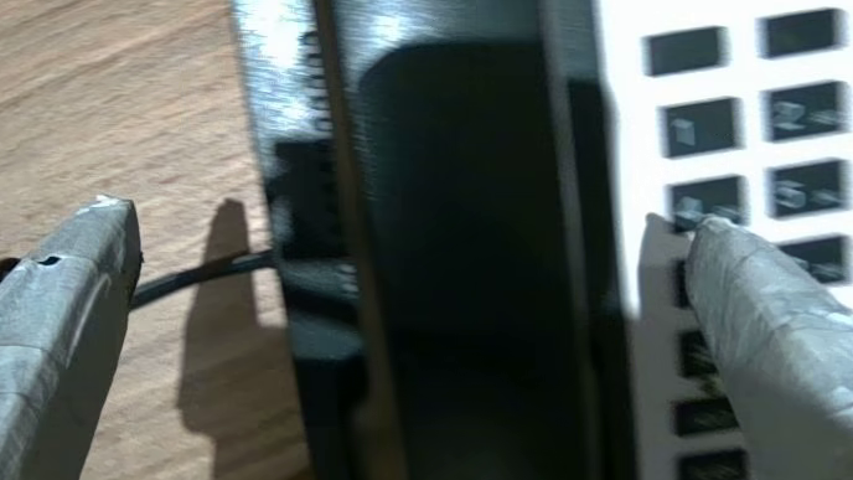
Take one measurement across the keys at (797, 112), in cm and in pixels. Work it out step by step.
Actual span: about 1.3 cm
Opposite edges: (769, 117), (840, 106)
Span in the image = sqrt((840 - 769)^2 + (117 - 106)^2) = 72 px
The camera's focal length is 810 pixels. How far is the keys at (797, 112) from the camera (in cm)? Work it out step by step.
Distance from the camera = focal length * actual span / span in the image = 810 * 1.3 / 72 = 14.6 cm
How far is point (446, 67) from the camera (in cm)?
12.7
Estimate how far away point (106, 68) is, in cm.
21.1
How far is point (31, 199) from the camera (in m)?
0.214
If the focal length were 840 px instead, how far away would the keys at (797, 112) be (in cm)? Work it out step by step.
Distance from the camera = focal length * actual span / span in the image = 840 * 1.3 / 72 = 15.2 cm
